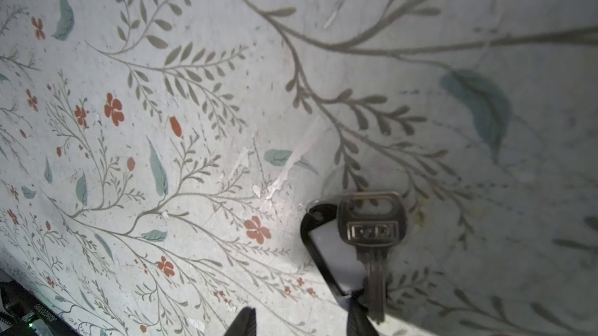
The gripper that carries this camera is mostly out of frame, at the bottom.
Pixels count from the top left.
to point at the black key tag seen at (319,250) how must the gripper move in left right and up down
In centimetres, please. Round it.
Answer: 1 right, then 2 up
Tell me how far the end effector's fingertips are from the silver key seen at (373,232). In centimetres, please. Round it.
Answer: 4
